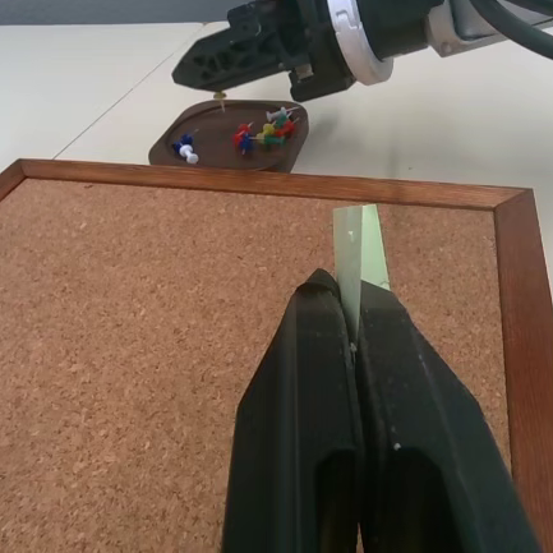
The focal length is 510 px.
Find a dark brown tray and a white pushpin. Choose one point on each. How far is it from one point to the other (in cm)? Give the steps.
Dark brown tray: pixel (215, 125), depth ≈ 32.7 cm
White pushpin: pixel (187, 151), depth ≈ 29.6 cm
Offset across the image ≈ 2.6 cm
Depth offset = 32.7 - 29.6 = 3.1 cm
Total distance = √(offset across the image² + depth offset²) = √(2.6² + 3.1²) = 4.0 cm
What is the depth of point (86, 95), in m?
0.415
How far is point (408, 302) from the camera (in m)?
0.192
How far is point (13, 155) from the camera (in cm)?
34.0
